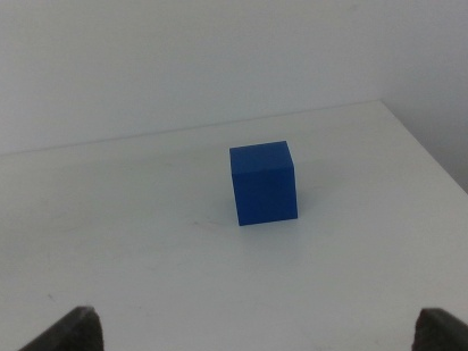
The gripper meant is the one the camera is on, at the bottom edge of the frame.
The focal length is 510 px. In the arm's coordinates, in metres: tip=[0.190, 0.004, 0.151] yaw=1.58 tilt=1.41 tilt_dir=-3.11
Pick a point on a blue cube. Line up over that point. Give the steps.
Blue cube: at (262, 168)
Going straight down, the gripper lands: below the picture
Gap right in the picture ≈ 0.007 m
Gap up in the picture ≈ 0.283 m
Picture right, in the arm's axes = (cos(yaw), sin(yaw)) = (cos(1.58), sin(1.58)) = (-0.009, 1.000)
Picture up, in the arm's axes = (-sin(yaw), cos(yaw)) = (-1.000, -0.009)
Move = gap right × picture right + gap up × picture up = 0.007 × (-0.009, 1.000) + 0.283 × (-1.000, -0.009) = (-0.283, 0.004) m
Goal = tip + move = (0.190, 0.004) + (-0.283, 0.004) = (-0.093, 0.008) m
Distance to move = √((-0.283)² + 0.004²) = 0.283 m
Lined up to begin with (within 0.02 m)? 0.283 ≥ 0.02, so no
